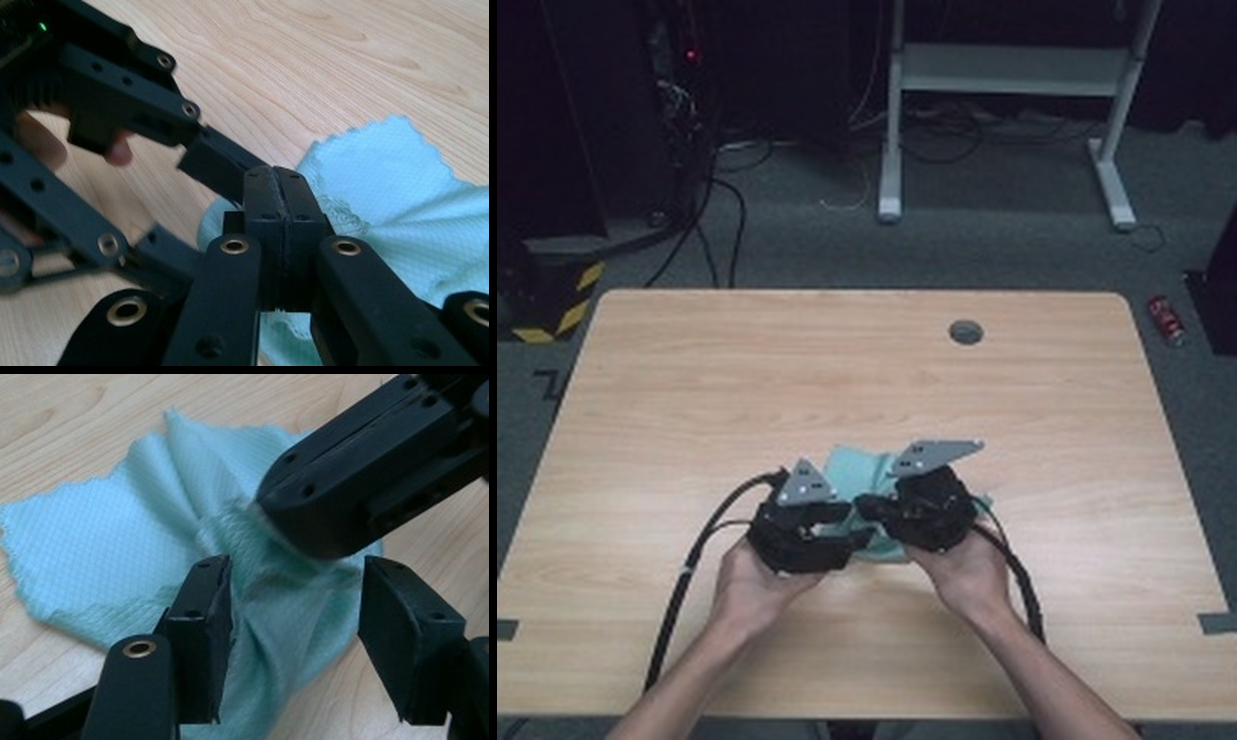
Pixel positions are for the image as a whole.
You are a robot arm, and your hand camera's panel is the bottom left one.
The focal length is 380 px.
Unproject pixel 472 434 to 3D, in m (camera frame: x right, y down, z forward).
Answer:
(0.042, -0.023, 0.069)

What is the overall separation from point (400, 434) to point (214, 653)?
5.5 centimetres

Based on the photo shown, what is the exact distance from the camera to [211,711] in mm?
75

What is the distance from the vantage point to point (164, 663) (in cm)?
6.5

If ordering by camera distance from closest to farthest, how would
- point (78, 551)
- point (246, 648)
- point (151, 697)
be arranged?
point (151, 697)
point (246, 648)
point (78, 551)

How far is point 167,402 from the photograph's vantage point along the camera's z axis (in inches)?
9.12

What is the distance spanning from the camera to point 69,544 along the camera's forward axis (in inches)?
6.68

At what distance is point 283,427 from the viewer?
0.753 feet

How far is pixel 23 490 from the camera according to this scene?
184mm

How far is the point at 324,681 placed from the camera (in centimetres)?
14.6

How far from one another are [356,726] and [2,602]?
14.5cm

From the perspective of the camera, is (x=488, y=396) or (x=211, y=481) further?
(x=211, y=481)

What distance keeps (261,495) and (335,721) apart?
0.322 feet

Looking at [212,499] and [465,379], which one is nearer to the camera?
[465,379]

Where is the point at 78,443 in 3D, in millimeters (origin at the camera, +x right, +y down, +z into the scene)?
(-88, -60, 206)

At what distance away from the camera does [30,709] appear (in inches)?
5.20
